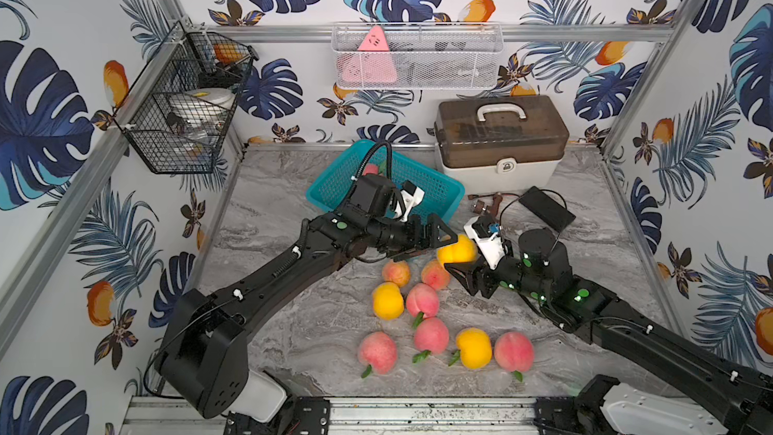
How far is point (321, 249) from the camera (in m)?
0.557
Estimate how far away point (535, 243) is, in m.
0.603
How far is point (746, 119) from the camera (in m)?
0.754
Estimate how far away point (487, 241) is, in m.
0.663
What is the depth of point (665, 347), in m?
0.490
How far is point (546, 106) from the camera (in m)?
1.044
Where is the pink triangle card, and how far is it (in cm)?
(368, 71), 90.4 cm
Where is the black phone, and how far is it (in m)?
(558, 218), 1.060 m
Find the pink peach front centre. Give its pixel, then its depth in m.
(431, 335), 0.806 m
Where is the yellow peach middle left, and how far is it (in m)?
(388, 303), 0.858 m
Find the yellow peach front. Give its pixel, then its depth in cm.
(475, 346), 80.2 cm
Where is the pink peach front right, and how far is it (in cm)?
(515, 353), 78.0 cm
